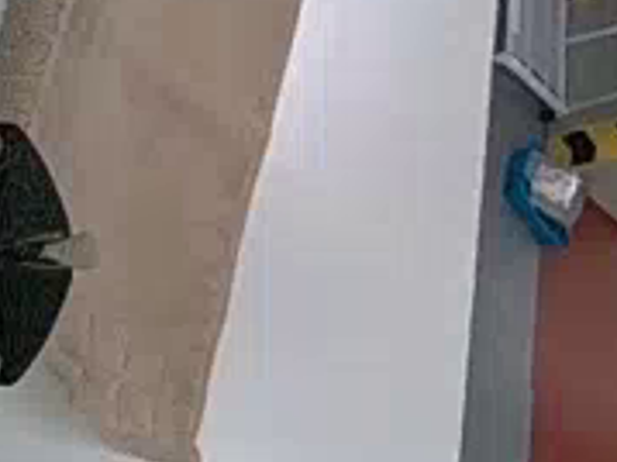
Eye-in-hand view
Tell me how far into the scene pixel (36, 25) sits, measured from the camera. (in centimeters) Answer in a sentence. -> Measured from the camera, pixel (36, 25) is 39.0 centimeters away.
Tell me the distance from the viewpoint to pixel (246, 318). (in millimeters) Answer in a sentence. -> Pixel (246, 318) is at a depth of 477 millimeters.
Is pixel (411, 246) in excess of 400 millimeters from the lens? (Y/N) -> Y.
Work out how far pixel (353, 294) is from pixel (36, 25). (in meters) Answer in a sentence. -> From pixel (353, 294) to pixel (36, 25) it is 0.283 meters.
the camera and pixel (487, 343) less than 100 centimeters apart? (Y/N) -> N.
